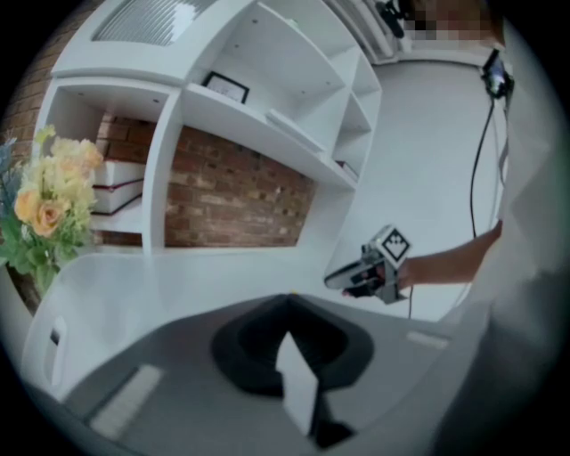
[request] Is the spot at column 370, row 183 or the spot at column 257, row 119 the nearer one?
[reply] the spot at column 257, row 119
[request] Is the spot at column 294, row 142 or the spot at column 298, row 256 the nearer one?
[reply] the spot at column 294, row 142
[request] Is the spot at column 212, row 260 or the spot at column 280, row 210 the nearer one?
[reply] the spot at column 212, row 260
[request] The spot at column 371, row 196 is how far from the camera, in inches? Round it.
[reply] 32 in
